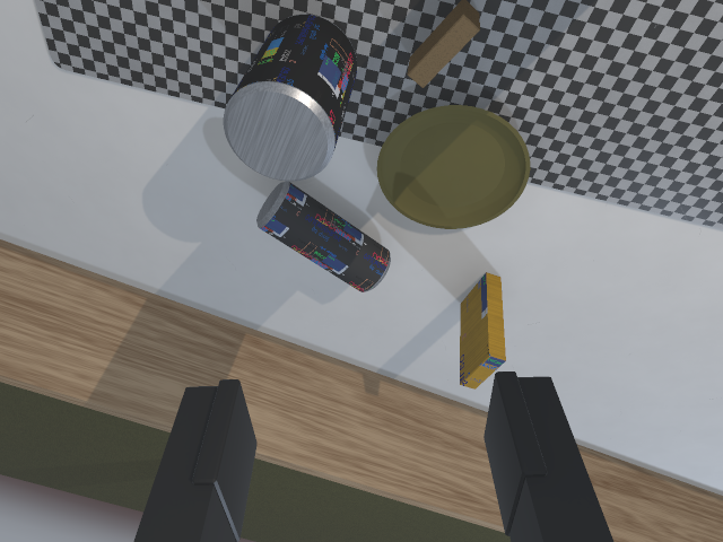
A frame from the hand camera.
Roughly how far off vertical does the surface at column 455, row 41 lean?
90°.
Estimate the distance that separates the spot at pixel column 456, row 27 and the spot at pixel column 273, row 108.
13.6 cm.
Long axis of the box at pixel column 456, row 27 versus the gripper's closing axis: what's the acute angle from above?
50°.
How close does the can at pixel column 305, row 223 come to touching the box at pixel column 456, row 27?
15.8 cm.
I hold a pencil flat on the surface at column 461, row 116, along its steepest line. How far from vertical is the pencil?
68°.
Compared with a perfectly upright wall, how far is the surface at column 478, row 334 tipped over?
0°.
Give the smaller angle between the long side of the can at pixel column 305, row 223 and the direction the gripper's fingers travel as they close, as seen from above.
41°.
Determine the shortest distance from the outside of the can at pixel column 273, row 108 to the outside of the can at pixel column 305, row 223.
7.7 cm.
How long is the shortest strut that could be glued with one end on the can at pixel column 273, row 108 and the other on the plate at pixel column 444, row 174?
4.7 cm.
